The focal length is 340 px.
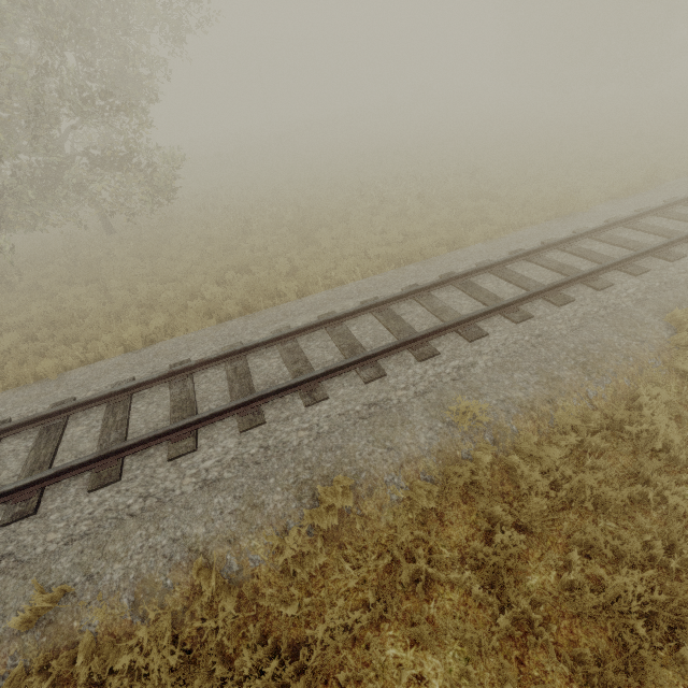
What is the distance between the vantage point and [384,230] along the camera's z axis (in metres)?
13.3

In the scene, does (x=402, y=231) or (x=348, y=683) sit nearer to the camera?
(x=348, y=683)

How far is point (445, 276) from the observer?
804 cm

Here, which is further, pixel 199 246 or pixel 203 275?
pixel 199 246

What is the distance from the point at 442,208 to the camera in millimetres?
14289

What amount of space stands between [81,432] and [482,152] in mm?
24383

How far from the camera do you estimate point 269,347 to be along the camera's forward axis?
280 inches

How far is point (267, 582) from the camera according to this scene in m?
4.17

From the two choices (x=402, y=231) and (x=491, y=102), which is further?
(x=491, y=102)

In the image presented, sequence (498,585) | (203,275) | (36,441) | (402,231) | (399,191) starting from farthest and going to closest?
(399,191)
(402,231)
(203,275)
(36,441)
(498,585)

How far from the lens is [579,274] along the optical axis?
7336mm

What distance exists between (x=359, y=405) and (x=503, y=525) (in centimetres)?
250

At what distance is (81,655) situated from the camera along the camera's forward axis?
11.5 ft

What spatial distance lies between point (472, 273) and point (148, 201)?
13605 mm

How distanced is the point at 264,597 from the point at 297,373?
3.28 metres

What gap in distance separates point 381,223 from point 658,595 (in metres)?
12.3

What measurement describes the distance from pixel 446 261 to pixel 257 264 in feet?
20.7

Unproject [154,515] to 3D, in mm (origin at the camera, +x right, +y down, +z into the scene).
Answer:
(-2549, 2303, 4621)

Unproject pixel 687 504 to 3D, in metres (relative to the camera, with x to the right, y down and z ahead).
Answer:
(4.02, 1.88, 4.03)

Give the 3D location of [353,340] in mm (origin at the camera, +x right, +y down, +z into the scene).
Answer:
(181, -75, 6832)

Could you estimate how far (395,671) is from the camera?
3.50m

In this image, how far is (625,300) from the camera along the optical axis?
22.7 feet

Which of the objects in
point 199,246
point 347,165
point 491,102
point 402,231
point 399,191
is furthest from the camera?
point 491,102
